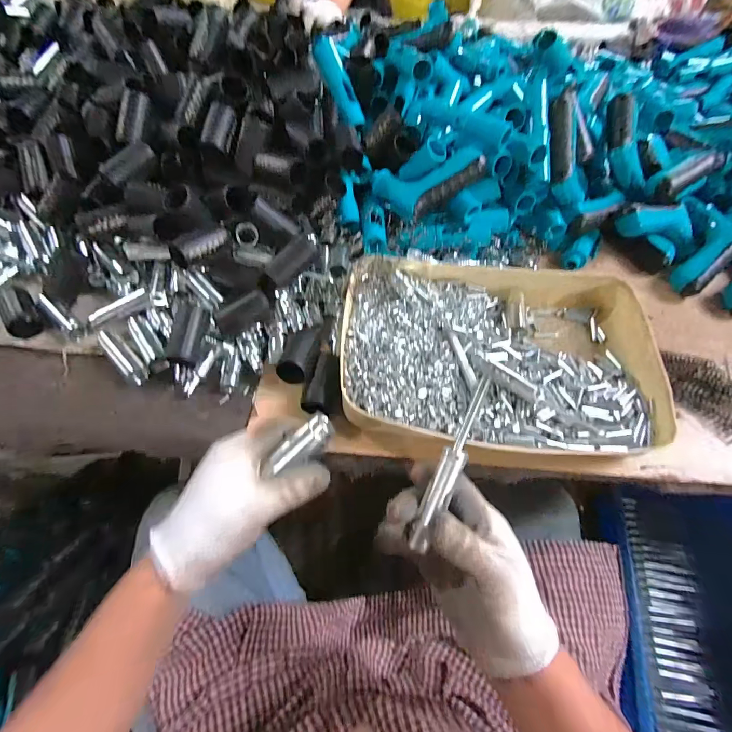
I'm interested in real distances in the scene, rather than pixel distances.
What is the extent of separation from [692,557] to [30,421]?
3.438ft

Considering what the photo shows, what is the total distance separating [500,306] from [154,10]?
0.599 metres

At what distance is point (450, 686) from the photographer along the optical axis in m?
0.384

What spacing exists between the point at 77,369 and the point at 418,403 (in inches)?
14.98

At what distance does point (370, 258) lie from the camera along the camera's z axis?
464mm

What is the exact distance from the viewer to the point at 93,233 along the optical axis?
17.84 inches

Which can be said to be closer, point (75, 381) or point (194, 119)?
point (75, 381)

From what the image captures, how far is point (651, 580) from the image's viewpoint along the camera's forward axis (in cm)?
58.9

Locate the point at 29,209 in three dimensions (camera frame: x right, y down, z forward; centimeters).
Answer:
(-43.2, -20.1, 49.9)

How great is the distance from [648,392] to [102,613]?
0.507 meters

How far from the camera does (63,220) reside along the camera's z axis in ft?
1.595

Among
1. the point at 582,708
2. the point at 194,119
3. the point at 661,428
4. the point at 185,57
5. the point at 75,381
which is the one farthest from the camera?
the point at 185,57

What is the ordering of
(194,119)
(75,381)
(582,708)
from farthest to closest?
(194,119)
(75,381)
(582,708)

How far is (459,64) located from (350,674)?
77.7 cm

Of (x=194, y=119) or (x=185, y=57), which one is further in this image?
(x=185, y=57)

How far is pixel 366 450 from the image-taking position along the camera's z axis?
392 millimetres

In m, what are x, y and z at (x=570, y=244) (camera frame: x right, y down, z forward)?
(0.288, -0.171, 0.547)

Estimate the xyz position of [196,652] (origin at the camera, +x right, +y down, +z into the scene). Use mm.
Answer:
(-170, 288, 390)

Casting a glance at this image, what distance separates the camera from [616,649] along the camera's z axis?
44.3 cm

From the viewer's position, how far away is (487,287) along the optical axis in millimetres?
495

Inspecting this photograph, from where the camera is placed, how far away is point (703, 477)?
39.9 cm

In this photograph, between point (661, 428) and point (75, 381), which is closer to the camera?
point (661, 428)

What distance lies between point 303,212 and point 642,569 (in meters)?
0.719
